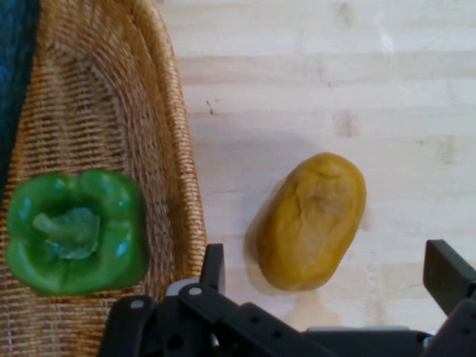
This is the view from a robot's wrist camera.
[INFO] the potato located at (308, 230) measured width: 2.1 in
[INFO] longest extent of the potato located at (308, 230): 3.6 in
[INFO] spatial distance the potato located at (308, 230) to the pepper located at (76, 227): 5.1 in
